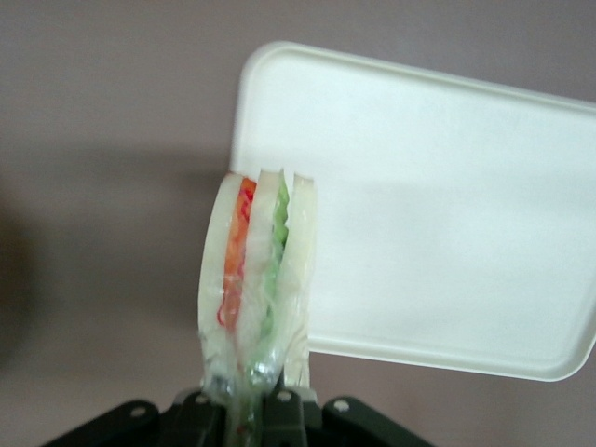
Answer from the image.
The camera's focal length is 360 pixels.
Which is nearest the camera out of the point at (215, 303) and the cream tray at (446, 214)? point at (215, 303)
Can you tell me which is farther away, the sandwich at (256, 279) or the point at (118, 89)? point at (118, 89)
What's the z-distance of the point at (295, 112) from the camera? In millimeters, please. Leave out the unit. 306
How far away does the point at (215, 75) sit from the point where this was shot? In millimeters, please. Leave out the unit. 297
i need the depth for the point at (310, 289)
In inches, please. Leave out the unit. 13.7
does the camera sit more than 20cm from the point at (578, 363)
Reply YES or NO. YES
